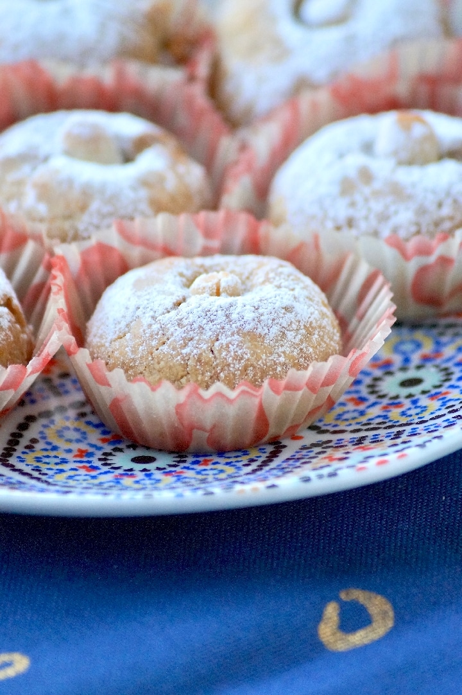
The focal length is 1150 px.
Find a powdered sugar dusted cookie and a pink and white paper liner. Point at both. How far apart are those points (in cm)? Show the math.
Powdered sugar dusted cookie: at (212, 320), depth ~ 20.2 cm
Pink and white paper liner: at (213, 403), depth ~ 19.1 cm
Difference across the image ~ 1.4 cm
Depth difference = 20.2 - 19.1 = 1.1 cm
Total distance = sqrt(difference across the image**2 + depth difference**2) = sqrt(1.4**2 + 1.1**2) = 1.8 cm
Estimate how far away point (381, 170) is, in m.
0.248
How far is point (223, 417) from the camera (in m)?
0.193
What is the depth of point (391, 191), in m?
0.244
